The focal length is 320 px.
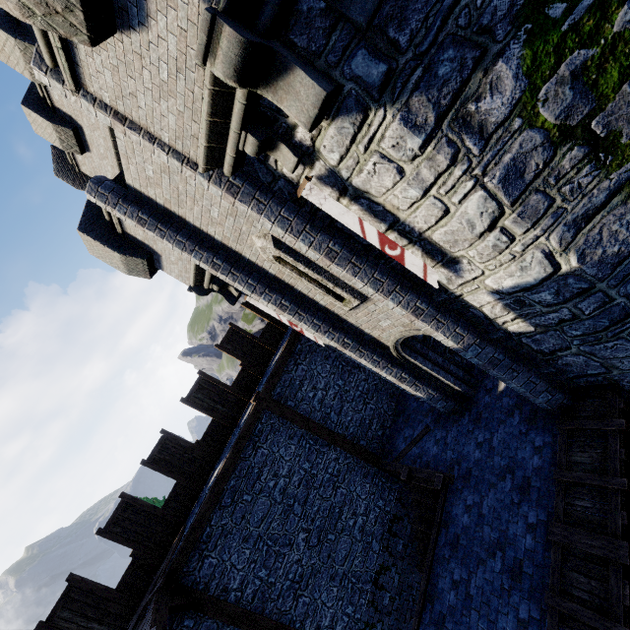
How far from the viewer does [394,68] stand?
378 centimetres

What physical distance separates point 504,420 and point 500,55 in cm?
738

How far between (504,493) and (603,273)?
196 inches

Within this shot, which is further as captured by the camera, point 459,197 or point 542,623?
point 542,623

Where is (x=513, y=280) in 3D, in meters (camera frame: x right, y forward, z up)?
(3.17, 5.03, 0.56)

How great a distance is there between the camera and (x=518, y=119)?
394 cm

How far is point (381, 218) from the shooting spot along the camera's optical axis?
5.09 meters

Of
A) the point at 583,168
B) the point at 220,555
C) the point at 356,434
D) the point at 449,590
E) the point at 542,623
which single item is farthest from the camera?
the point at 356,434

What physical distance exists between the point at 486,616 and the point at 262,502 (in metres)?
5.97

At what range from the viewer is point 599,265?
457 cm

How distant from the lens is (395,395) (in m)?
12.3

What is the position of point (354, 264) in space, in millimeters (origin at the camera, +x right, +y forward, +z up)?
(709, 5602, 902)

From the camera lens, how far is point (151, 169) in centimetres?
643

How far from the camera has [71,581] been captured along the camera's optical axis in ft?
26.6

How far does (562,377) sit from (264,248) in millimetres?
6811

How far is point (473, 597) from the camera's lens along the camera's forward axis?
20.5 feet

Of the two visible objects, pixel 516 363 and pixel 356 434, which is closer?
pixel 516 363

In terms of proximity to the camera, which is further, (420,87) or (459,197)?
(459,197)

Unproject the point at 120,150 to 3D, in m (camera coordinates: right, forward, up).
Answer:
(-3.89, 6.30, 3.30)

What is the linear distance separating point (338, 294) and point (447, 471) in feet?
18.5

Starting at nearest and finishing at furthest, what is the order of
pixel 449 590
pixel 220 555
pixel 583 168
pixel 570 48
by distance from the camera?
pixel 570 48
pixel 583 168
pixel 449 590
pixel 220 555

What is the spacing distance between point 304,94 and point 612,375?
7175 mm

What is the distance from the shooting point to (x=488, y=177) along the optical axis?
13.7 feet
